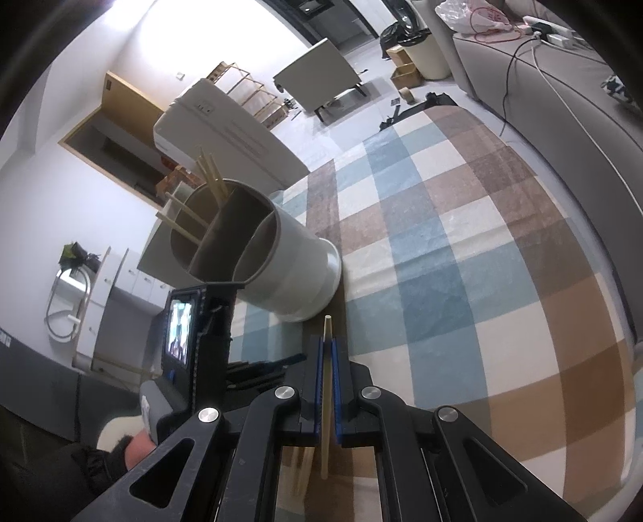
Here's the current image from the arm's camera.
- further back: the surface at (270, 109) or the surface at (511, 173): The surface at (270, 109)
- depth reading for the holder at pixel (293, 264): 234 mm
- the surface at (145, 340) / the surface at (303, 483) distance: 2186 mm
